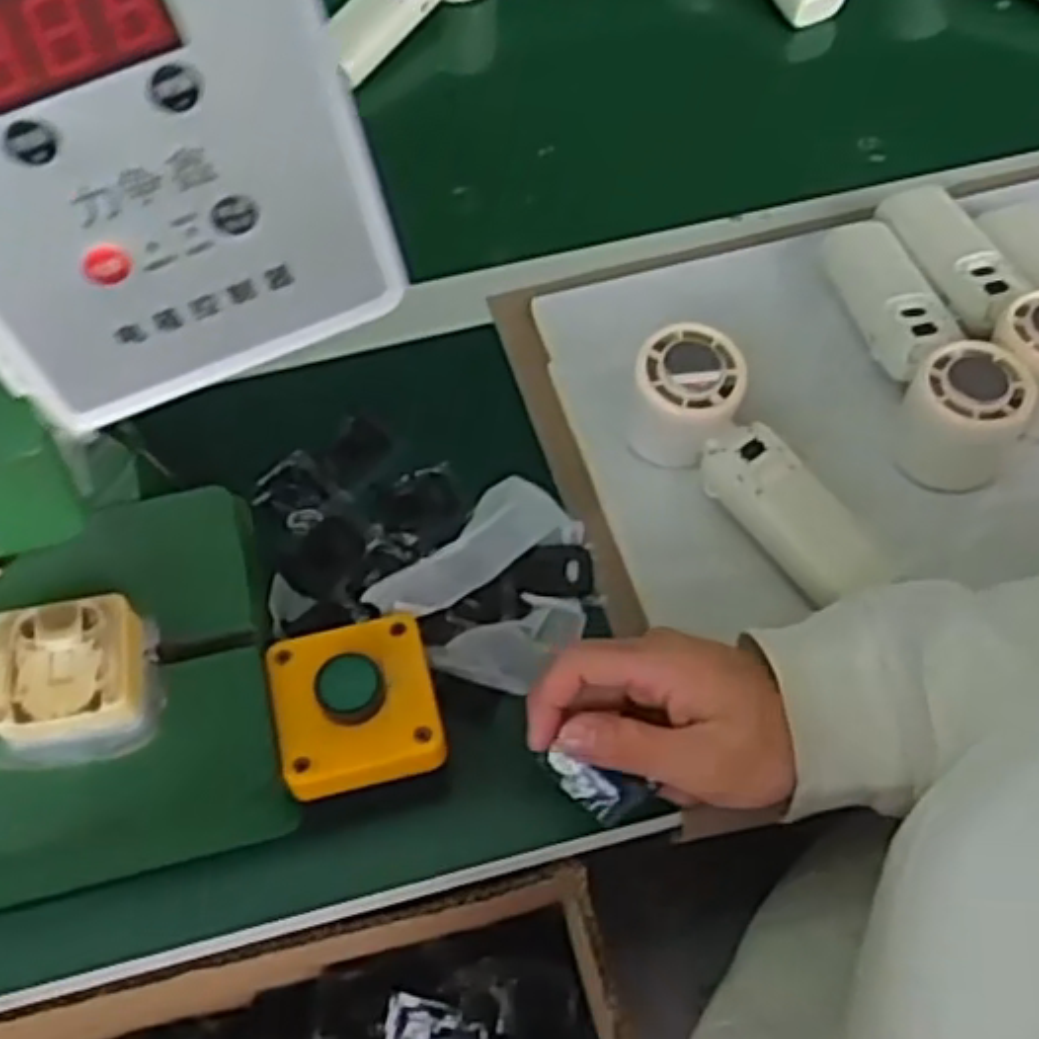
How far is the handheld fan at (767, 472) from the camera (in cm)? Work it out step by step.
Opposite edges: (645, 340), (830, 604)
Physical span: about 15.8 cm
Span in the image = sqrt((830 - 645)^2 + (604 - 340)^2) = 322 px
Focal length: about 1110 px
Distance from the camera = focal length * physical span / span in the image = 1110 * 15.8 / 322 = 54.5 cm
